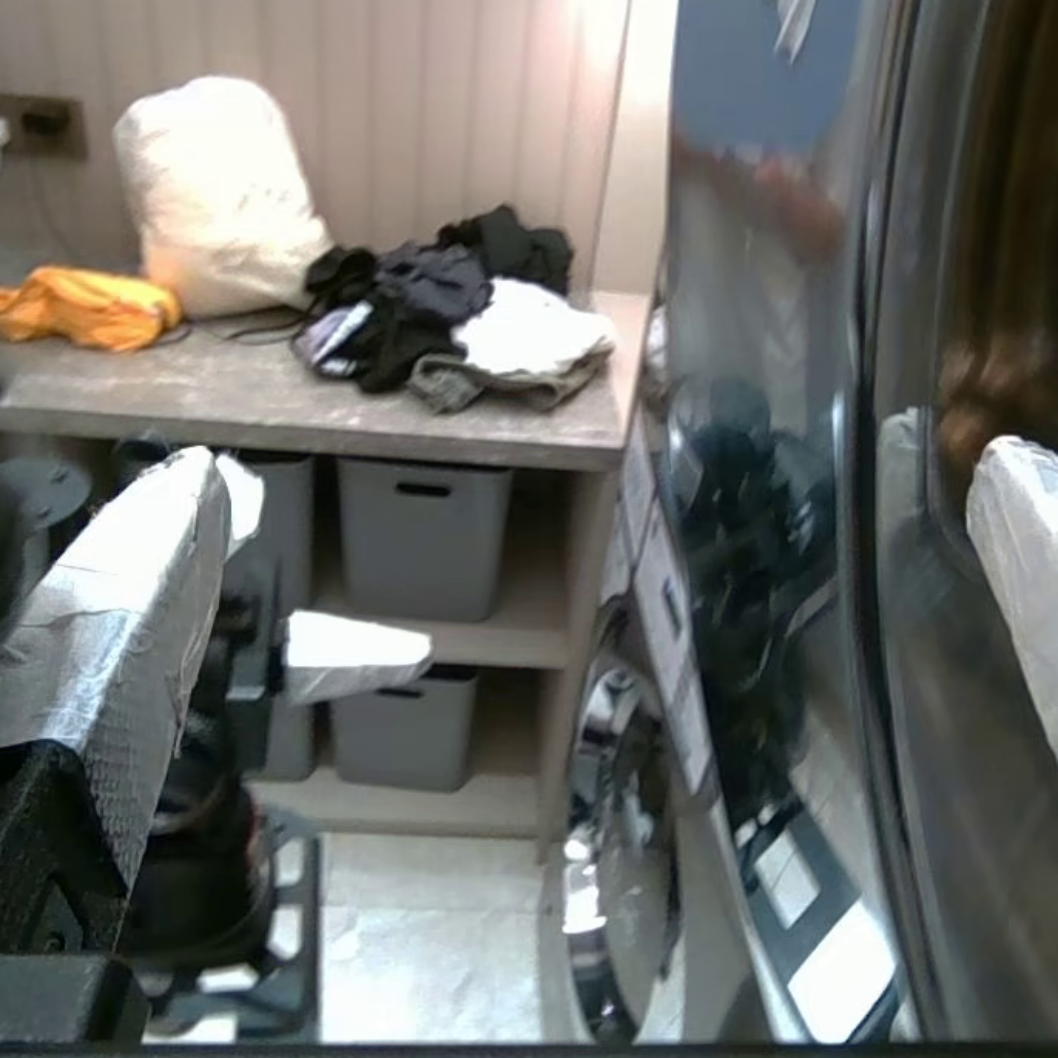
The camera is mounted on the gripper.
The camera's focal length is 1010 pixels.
Q: how wide is the white bag, more than 0.1m?
A: yes
